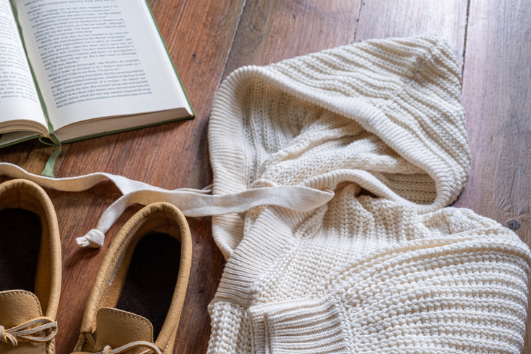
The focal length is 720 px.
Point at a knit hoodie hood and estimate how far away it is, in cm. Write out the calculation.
Position in the image: (344, 125)
Edges: (208, 143), (462, 110)
Apparent size = √((462 − 208)² + (143 − 110)²) = 256 px
Real size ≈ 27.6 cm
Depth = focal length × real size ÷ apparent size = 720 × 27.6 ÷ 256 = 77.6 cm
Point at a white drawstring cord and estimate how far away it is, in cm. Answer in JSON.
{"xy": [140, 194], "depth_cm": 76.8}
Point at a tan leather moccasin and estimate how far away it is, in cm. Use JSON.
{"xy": [10, 308], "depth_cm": 66.0}
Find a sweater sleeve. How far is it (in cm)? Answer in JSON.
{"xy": [406, 339], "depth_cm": 63.8}
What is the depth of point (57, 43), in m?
0.809
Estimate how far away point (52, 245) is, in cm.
71.1
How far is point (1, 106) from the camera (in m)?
0.754
